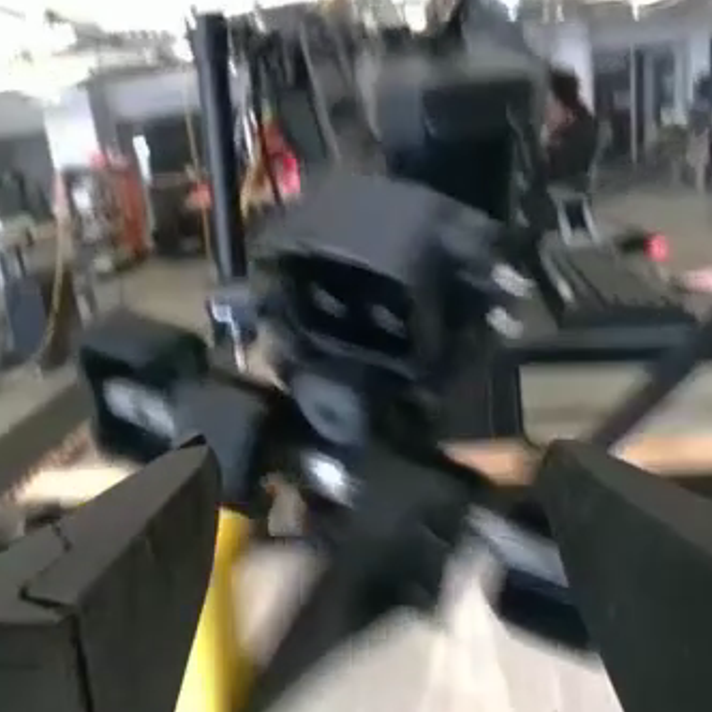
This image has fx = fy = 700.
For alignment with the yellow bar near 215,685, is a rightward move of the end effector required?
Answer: No.
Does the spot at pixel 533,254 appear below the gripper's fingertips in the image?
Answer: No.
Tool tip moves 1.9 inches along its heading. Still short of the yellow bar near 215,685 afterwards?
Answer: No.
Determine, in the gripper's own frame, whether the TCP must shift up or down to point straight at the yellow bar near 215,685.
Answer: Down.
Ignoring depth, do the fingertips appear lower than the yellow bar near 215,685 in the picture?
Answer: No.
